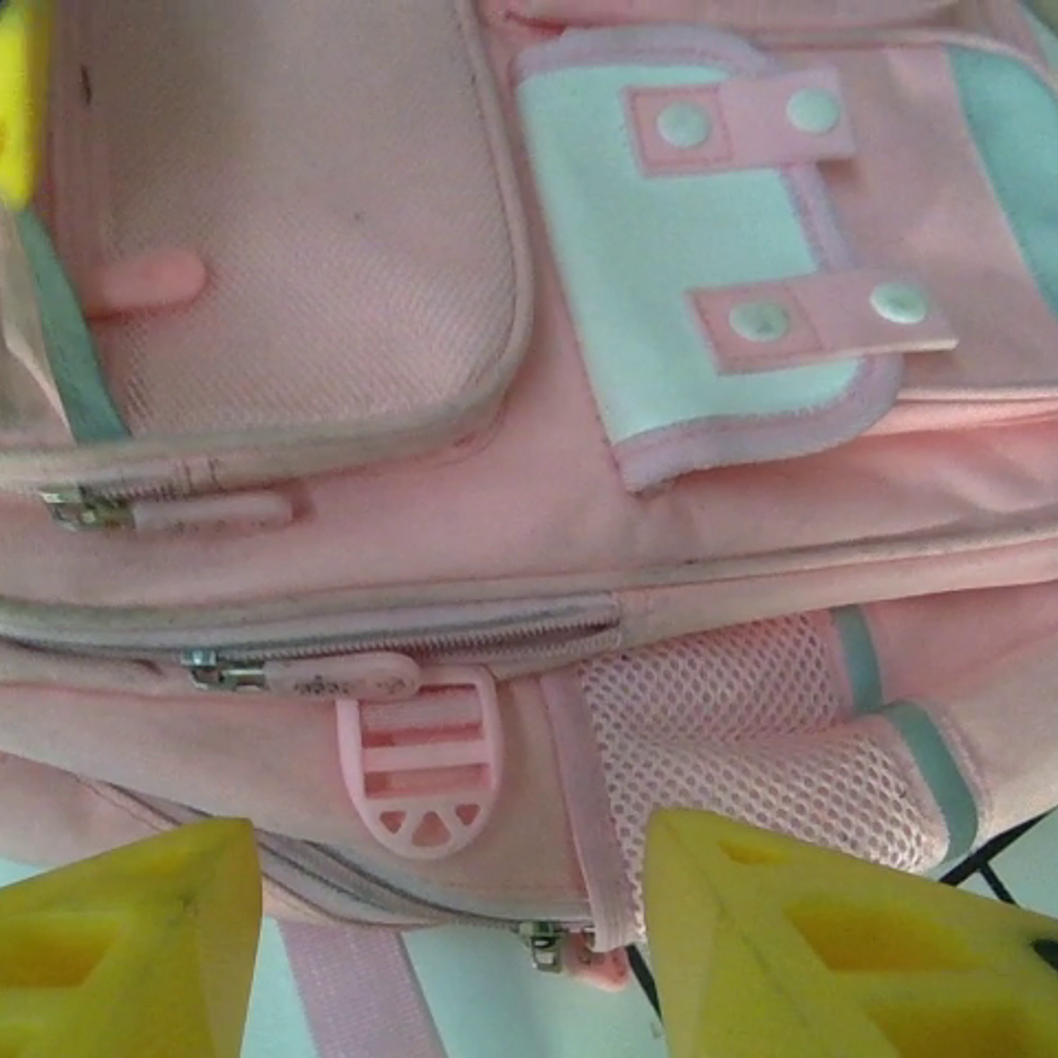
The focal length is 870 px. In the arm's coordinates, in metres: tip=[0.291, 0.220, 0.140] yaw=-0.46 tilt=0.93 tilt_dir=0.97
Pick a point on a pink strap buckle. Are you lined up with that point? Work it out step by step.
Pink strap buckle: at (422, 759)
Spot straight below the gripper: (358, 909)
Error right in the picture ~ 0.009 m
Error up in the picture ~ 0.027 m
Picture right, in the arm's axes = (cos(yaw), sin(yaw)) = (cos(-0.46), sin(-0.46)) = (0.896, -0.444)
Picture up, in the arm's axes = (-sin(yaw), cos(yaw)) = (0.444, 0.896)
Move = error right * picture right + error up * picture up = 0.009 * (0.896, -0.444) + 0.027 * (0.444, 0.896) = (0.020, 0.020) m
Target = tip + move = (0.291, 0.220) + (0.020, 0.020) = (0.311, 0.240) m
Length of the move = sqrt(0.020**2 + 0.020**2) = 0.028 m
Lined up (within 0.02 m)? 0.028 >= 0.02, so no
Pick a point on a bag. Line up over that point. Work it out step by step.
Bag: at (594, 424)
Spot straight below the gripper: (358, 909)
Error right in the picture ~ 0.042 m
Error up in the picture ~ 0.091 m
Picture right, in the arm's axes = (cos(yaw), sin(yaw)) = (cos(-0.46), sin(-0.46)) = (0.896, -0.444)
Picture up, in the arm's axes = (-sin(yaw), cos(yaw)) = (0.444, 0.896)
Move = error right * picture right + error up * picture up = 0.042 * (0.896, -0.444) + 0.091 * (0.444, 0.896) = (0.078, 0.063) m
Target = tip + move = (0.291, 0.220) + (0.078, 0.063) = (0.369, 0.283) m
Length of the move = sqrt(0.078**2 + 0.063**2) = 0.100 m
Lined up already (within 0.02 m)? 0.100 >= 0.02, so no
